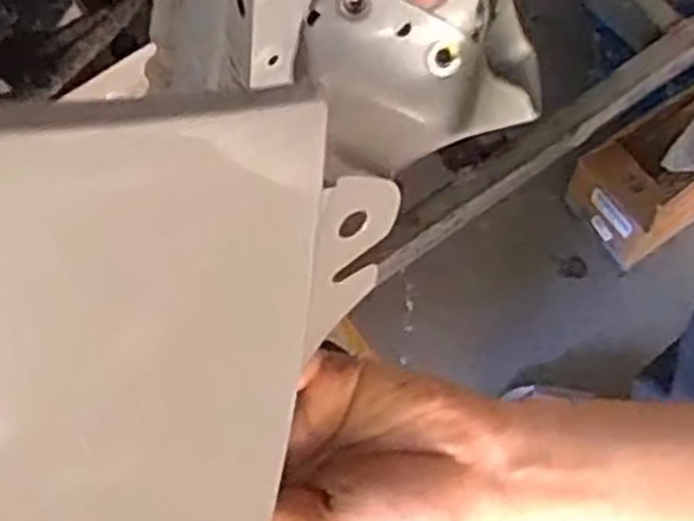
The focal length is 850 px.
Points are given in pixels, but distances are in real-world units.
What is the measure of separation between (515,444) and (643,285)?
3.490 feet

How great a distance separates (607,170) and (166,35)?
971 mm

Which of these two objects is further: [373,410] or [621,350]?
[621,350]

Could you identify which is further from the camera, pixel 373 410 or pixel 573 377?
pixel 573 377

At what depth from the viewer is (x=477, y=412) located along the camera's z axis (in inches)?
12.87

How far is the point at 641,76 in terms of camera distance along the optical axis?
45.05 inches

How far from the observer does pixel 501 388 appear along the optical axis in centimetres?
126.0

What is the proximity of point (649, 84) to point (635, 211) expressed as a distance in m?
0.18

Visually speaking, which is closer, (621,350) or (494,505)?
(494,505)

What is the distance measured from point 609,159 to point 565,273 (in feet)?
0.69

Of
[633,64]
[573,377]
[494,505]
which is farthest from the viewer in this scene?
[573,377]

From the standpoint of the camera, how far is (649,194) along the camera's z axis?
1208 mm

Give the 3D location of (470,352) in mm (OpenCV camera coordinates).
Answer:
(186, 138, 1278)

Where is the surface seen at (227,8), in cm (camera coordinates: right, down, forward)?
(-4.8, -10.1, 34.0)

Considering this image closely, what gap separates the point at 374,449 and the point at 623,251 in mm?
1016

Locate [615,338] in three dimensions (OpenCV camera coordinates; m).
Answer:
(0.411, 0.119, 1.295)

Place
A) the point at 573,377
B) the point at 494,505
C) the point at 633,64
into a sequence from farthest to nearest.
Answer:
the point at 573,377, the point at 633,64, the point at 494,505

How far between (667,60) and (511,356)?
0.47 metres

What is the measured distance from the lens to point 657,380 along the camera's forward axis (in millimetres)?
1012

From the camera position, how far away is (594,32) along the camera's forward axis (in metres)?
1.35

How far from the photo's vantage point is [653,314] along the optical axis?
130.4 centimetres

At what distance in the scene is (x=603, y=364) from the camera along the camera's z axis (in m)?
1.28

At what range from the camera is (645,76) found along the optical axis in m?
1.15
